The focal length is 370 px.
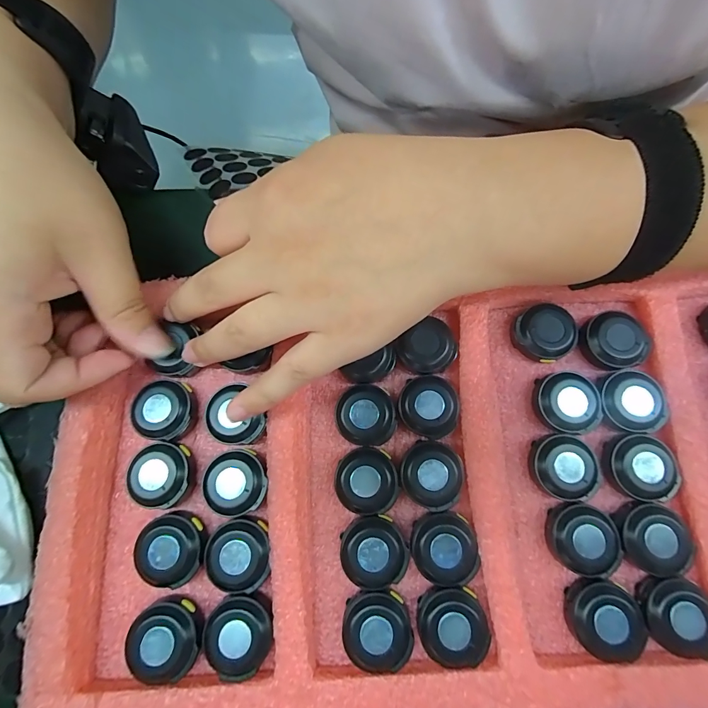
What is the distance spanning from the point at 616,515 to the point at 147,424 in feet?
0.74

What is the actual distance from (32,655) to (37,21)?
0.917 ft

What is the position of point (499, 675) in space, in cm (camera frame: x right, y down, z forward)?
(6.1, 13.3, 15.7)

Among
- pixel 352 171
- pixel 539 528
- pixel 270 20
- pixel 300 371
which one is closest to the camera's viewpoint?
pixel 352 171

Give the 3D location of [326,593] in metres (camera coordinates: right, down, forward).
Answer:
(-0.012, 0.110, 0.178)

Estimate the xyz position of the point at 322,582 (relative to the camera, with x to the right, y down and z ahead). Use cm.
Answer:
(-1.4, 10.6, 17.9)

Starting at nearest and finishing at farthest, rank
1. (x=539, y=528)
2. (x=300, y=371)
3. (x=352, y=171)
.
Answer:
1. (x=352, y=171)
2. (x=300, y=371)
3. (x=539, y=528)

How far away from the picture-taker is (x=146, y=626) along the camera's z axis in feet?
0.56

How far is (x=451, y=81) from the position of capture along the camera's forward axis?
7.33 inches

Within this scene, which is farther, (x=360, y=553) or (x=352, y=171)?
(x=360, y=553)

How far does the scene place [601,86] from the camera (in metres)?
0.17

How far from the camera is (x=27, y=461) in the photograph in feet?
0.70

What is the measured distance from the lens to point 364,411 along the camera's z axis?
18.3 cm

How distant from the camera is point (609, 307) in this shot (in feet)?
0.64

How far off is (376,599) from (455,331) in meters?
0.13

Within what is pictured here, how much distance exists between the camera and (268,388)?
0.530 ft

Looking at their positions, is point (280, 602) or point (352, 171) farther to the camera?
point (280, 602)

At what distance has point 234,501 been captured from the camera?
0.18 m

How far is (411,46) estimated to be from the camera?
0.573ft

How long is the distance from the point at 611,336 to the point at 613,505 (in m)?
0.08

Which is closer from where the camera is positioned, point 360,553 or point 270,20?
point 360,553

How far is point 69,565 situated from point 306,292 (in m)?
0.16

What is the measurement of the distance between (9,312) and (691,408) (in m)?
0.30
